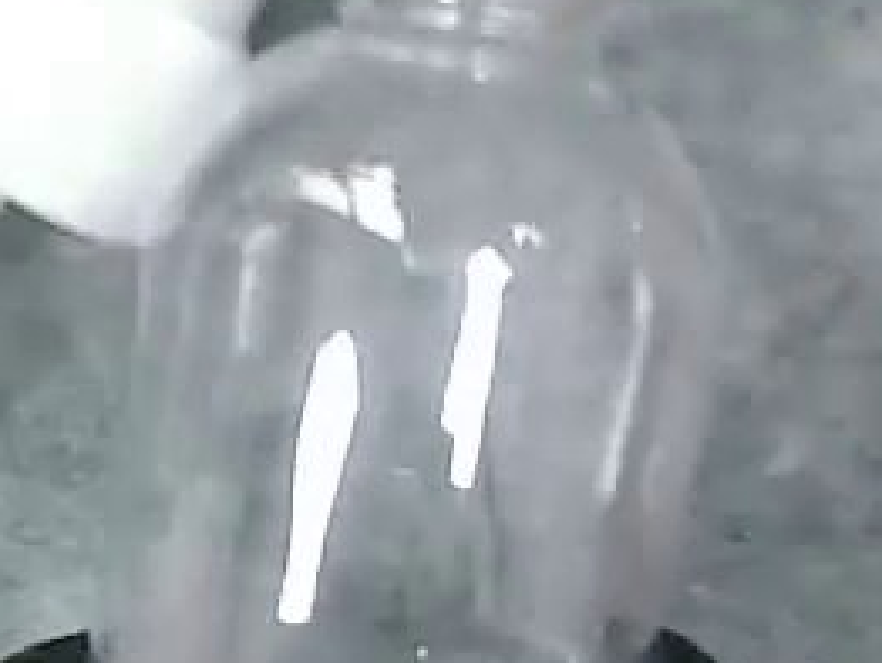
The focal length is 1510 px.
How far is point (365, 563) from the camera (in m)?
0.127
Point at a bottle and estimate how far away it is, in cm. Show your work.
Location: (422, 402)
Endpoints: (123, 492), (676, 574)
Apparent span = √((676 - 123)² + (574 - 492)²) = 559 px
Physical span ≈ 4.8 cm
Depth = focal length · physical span / apparent span = 1510 · 4.8 / 559 = 13.0 cm
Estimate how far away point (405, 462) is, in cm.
12.4
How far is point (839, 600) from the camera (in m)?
0.138
